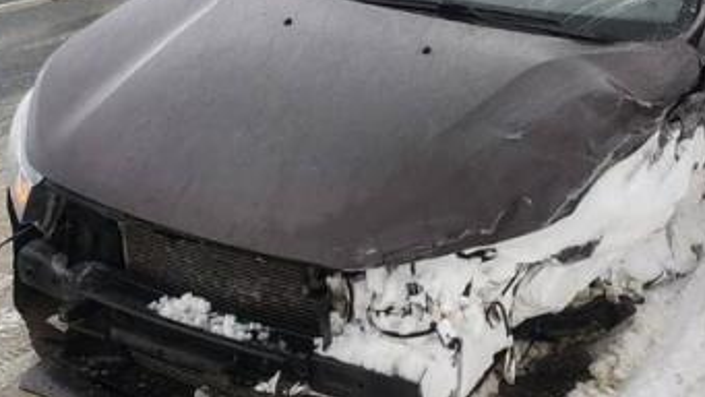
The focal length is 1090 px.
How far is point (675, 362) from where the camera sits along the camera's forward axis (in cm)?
325

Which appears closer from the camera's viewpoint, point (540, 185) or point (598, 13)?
point (540, 185)

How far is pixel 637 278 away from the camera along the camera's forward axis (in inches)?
128

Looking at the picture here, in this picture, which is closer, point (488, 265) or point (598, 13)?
point (488, 265)

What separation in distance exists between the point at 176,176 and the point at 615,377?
4.71 feet

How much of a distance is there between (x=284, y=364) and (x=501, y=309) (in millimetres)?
563

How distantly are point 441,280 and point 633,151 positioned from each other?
730 mm

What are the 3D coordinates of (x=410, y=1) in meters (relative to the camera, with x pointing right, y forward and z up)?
(0.19, 3.53, 0.64)

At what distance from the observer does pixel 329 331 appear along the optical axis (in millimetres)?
2687

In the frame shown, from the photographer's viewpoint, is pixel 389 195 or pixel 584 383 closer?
pixel 389 195

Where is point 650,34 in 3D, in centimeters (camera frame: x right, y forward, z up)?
(92, 333, 51)

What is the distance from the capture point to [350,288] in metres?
2.68

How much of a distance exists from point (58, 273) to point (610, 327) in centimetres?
158

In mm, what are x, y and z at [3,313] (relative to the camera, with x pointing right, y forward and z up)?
(-1198, 3855, -393)

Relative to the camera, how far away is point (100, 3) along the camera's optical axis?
31.7ft

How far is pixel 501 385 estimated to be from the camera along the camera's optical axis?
3.25m

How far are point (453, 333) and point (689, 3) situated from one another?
4.86 feet

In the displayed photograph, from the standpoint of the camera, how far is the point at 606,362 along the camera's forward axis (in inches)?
130

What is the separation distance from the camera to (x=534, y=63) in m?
3.10

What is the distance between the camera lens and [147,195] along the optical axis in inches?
110

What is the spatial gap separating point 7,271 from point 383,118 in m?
1.93
